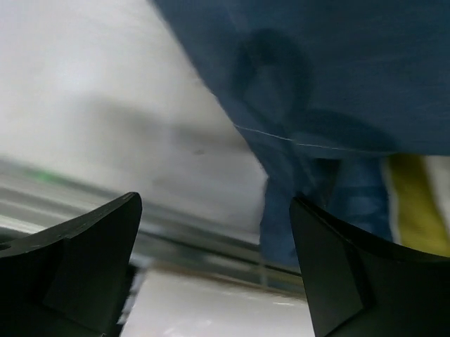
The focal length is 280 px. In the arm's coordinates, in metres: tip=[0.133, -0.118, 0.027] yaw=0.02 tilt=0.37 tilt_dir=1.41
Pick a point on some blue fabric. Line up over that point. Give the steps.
Blue fabric: pixel (330, 86)
Spot straight below the gripper: (211, 178)
Gap right in the image ~ 0.055 m
Gap up in the image ~ 0.060 m
Image right, in the arm's axes = (cos(yaw), sin(yaw)) = (cos(0.02), sin(0.02)) = (1.000, 0.020)
Image up, in the arm's axes = (-sin(yaw), cos(yaw)) = (-0.020, 1.000)
Move = gap right * image right + gap up * image up = 0.055 * (1.000, 0.020) + 0.060 * (-0.020, 1.000) = (0.054, 0.061) m
New position = tip + move = (0.133, -0.118) + (0.054, 0.061) = (0.187, -0.057) m
Length of the move = sqrt(0.054**2 + 0.061**2) = 0.081 m
Lined up to begin with (within 0.02 m)? 0.081 >= 0.02, so no
